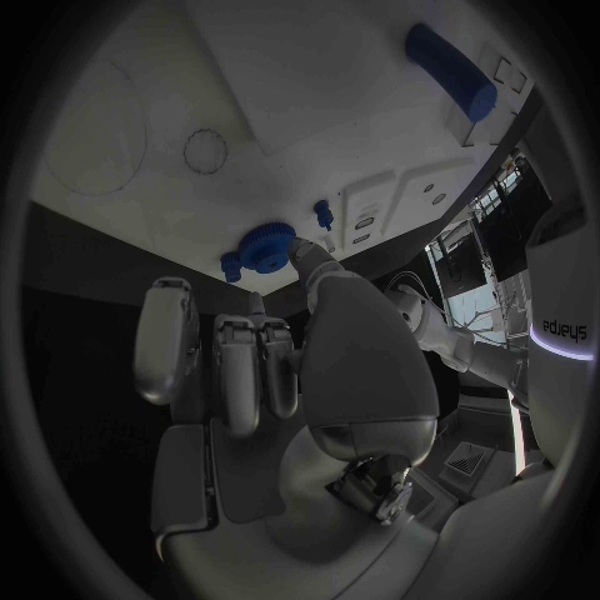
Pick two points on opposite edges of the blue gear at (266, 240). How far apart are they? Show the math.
Real span ≈ 4.3 cm
Endpoints: (258, 271), (271, 223)
Span in the image = √((271 - 258)² + (271 - 223)²) = 50 px
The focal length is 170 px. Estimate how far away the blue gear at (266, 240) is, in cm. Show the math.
Distance = focal length · real span / span in the image = 170 · 4.3 / 50 = 14.6 cm
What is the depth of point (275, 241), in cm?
14.7
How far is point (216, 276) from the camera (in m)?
0.190
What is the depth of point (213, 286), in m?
0.215
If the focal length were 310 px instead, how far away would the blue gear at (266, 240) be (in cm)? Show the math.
Distance = focal length · real span / span in the image = 310 · 4.3 / 50 = 26.7 cm
